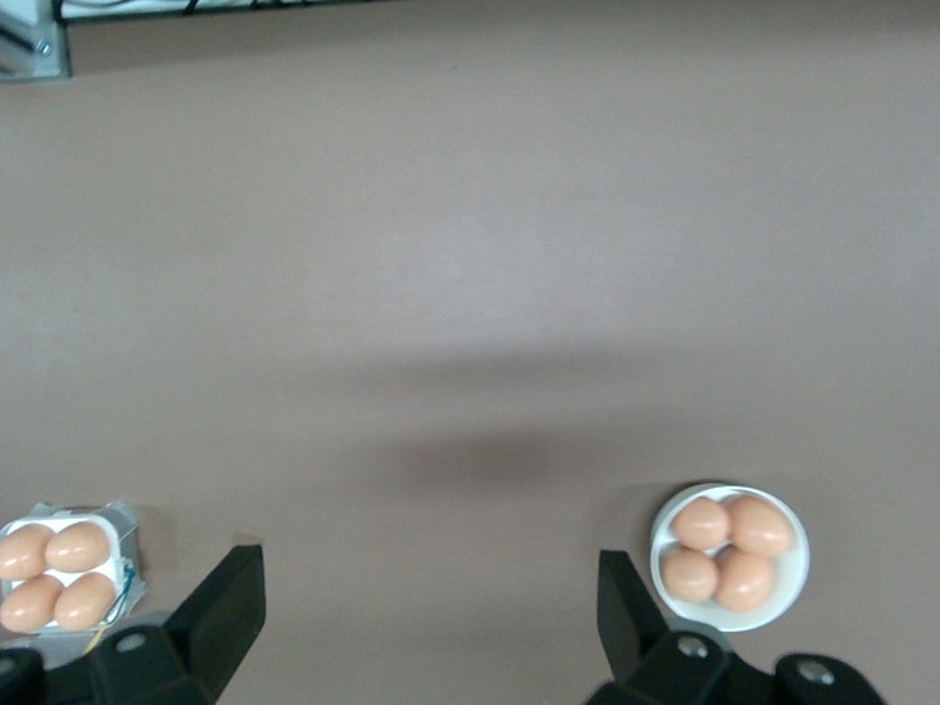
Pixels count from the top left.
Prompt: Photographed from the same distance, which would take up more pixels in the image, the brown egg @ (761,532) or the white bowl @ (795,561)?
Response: the white bowl

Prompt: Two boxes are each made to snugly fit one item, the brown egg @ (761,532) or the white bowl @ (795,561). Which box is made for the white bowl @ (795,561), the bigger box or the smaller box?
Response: the bigger box

